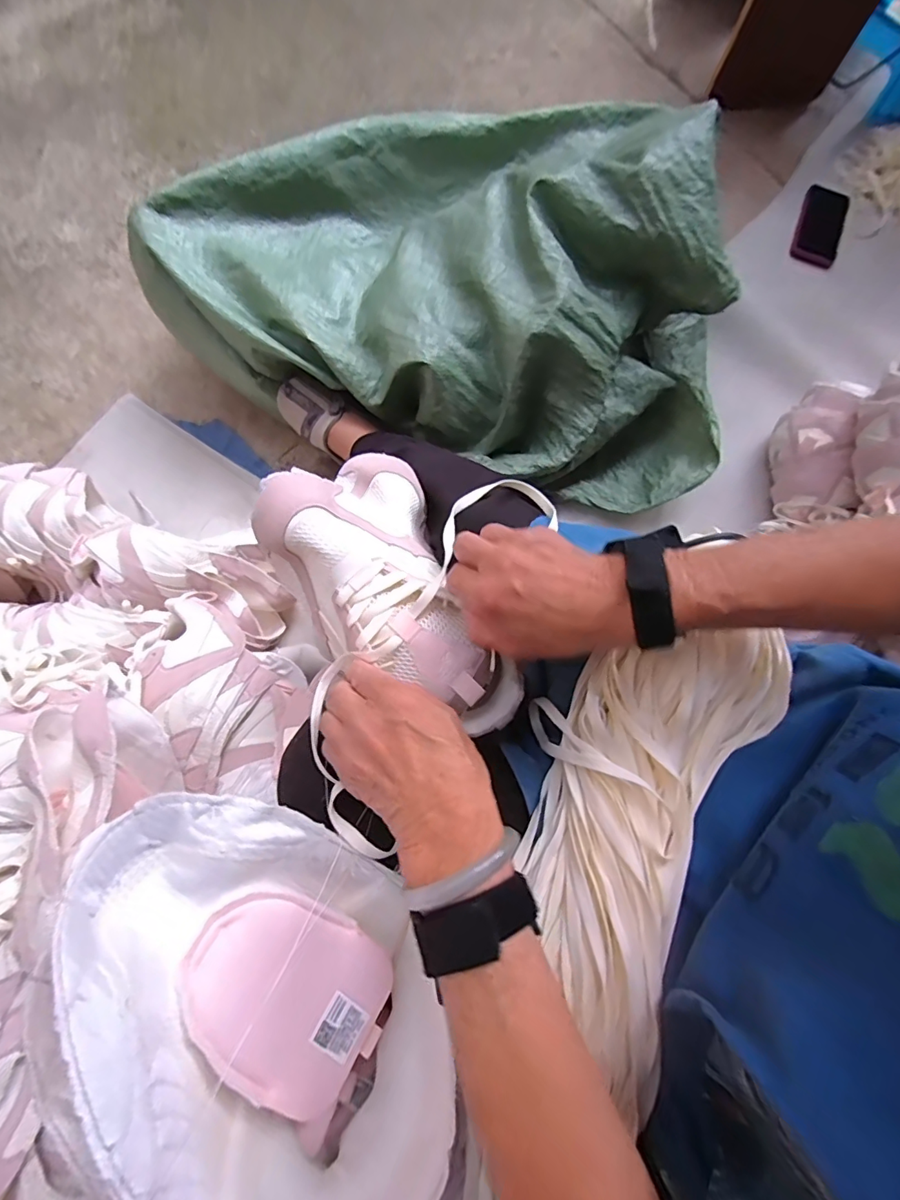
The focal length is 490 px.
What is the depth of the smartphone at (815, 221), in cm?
92.2
